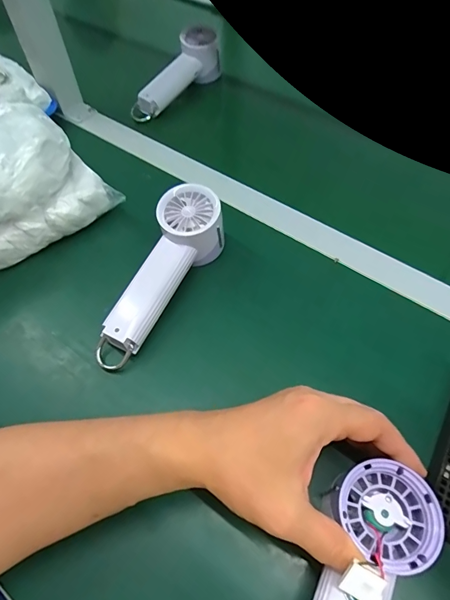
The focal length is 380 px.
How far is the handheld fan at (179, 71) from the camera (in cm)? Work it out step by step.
Edges: (209, 27), (142, 123)
Physical span ≈ 17.3 cm
Span in pixels = √((209 − 142)² + (123 − 27)²) = 117 px
Depth = focal length × physical span ÷ span in pixels = 380 × 17.3 ÷ 117 = 56.2 cm
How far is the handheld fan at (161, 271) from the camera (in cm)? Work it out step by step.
Edges: (201, 185), (115, 371)
Physical span ≈ 20.4 cm
Span in pixels = √((201 − 115)² + (371 − 185)²) = 205 px
Depth = focal length × physical span ÷ span in pixels = 380 × 20.4 ÷ 205 = 37.8 cm
